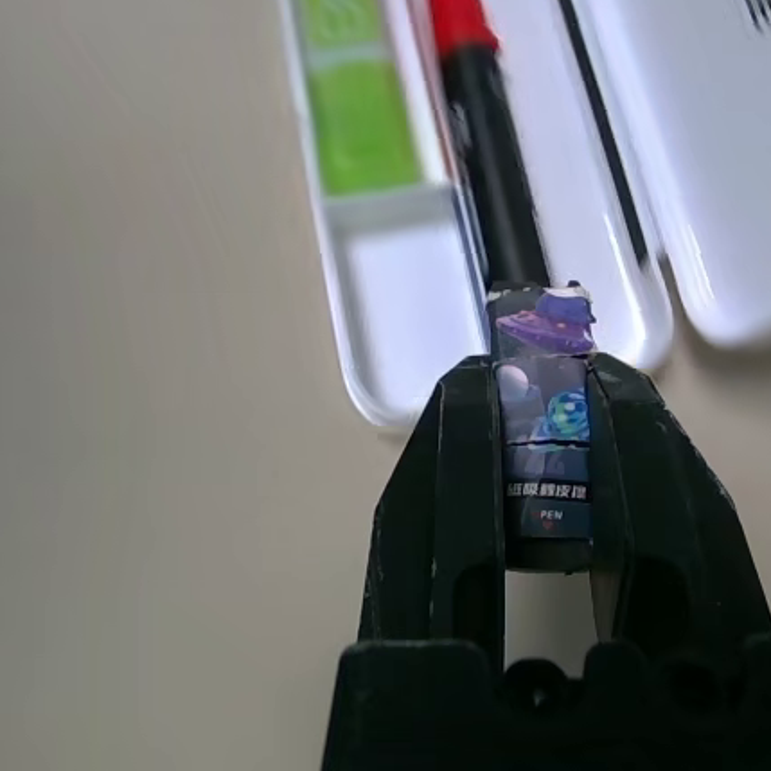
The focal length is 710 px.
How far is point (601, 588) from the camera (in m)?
0.092
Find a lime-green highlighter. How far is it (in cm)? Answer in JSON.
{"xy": [367, 151], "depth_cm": 19.6}
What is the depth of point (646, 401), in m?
0.099
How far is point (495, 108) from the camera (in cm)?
19.9
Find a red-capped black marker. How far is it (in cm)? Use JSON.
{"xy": [466, 42], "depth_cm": 20.4}
